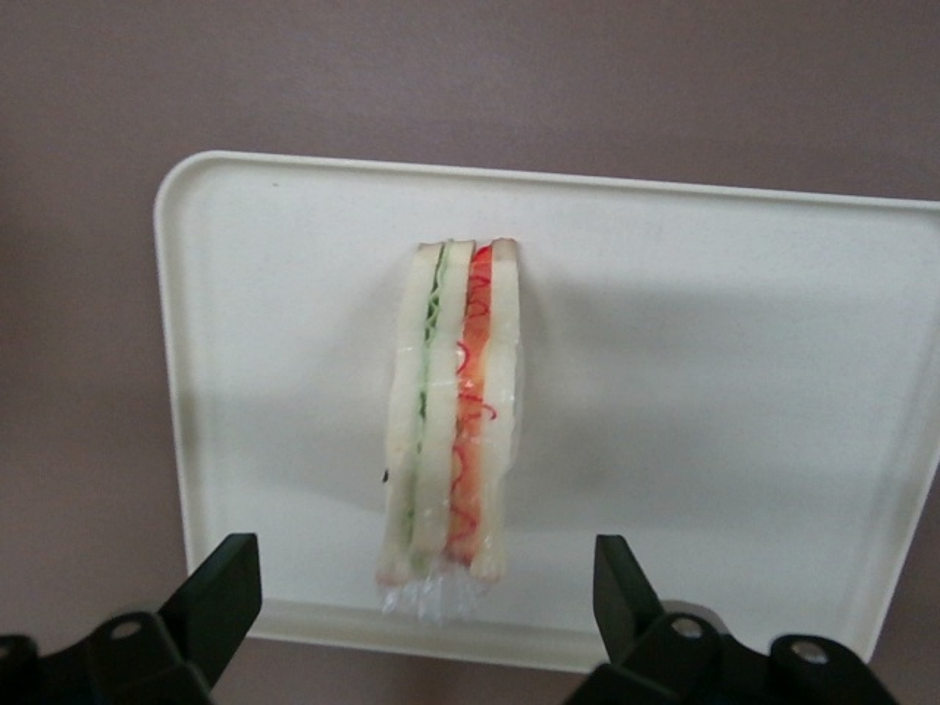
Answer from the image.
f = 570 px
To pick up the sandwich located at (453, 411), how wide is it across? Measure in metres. 0.049 metres
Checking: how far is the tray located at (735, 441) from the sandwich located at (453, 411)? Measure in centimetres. 15.6 centimetres
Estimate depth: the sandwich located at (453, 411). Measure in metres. 0.215 metres
